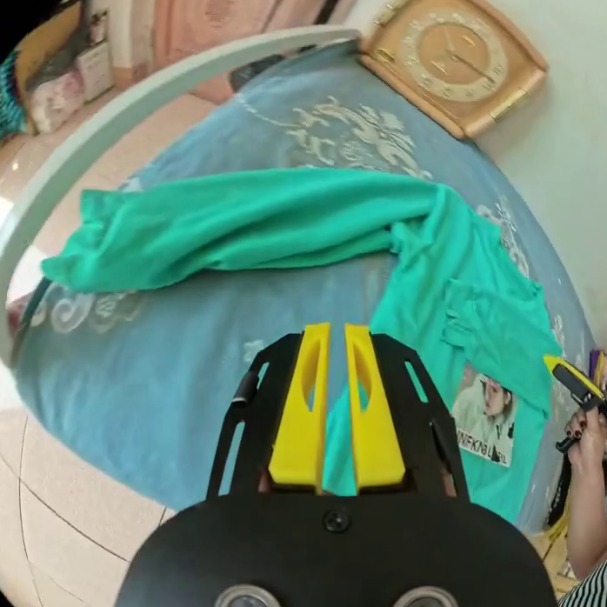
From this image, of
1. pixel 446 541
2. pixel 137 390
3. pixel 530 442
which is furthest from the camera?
pixel 530 442

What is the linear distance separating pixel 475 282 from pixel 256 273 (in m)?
0.422

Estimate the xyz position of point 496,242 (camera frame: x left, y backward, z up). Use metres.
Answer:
(-0.466, -0.476, 0.170)

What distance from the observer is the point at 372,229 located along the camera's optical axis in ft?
1.132

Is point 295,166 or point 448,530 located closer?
point 448,530

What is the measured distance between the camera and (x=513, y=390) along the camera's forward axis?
39.3 centimetres

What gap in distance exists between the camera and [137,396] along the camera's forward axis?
0.224 meters

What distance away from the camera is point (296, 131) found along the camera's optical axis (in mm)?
388

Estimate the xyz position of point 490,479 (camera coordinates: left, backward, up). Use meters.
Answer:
(-0.345, -0.286, -0.323)

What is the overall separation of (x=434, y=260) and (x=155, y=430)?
1.520ft

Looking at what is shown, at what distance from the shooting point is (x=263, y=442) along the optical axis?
67 millimetres

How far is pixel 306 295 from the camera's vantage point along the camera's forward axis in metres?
0.312

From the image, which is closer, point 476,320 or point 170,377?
point 170,377

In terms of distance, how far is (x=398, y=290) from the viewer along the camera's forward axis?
323 mm

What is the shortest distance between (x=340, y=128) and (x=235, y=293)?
15.57 inches

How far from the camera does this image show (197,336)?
0.854 ft

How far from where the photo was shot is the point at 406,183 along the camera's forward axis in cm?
40.1

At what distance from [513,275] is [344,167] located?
0.505 metres

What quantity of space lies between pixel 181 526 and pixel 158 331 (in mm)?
249

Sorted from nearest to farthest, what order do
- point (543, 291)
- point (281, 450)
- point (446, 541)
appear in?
point (446, 541) → point (281, 450) → point (543, 291)

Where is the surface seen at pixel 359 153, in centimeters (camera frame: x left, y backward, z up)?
(-9.8, -42.1, 29.4)

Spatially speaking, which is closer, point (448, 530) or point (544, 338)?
point (448, 530)

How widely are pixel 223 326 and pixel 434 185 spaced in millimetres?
484
